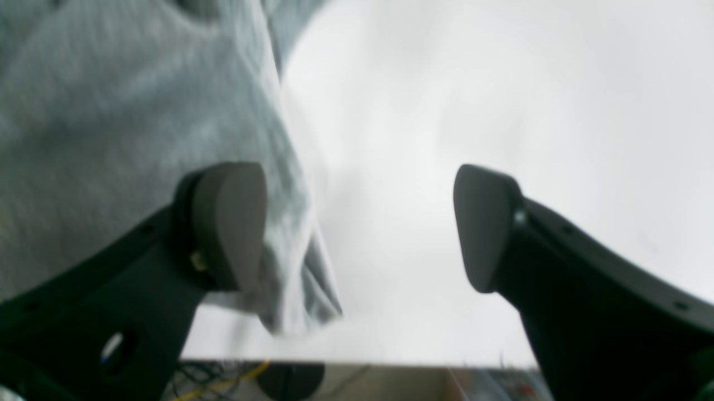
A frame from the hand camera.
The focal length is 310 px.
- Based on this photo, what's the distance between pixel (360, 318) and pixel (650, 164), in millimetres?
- 235 mm
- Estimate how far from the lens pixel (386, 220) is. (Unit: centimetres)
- 19.9 cm
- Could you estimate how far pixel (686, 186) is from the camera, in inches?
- 8.8 in
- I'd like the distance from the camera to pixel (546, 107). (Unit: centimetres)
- 20.8 cm
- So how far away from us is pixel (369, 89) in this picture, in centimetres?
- 19.5 cm
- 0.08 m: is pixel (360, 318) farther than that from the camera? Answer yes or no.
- yes
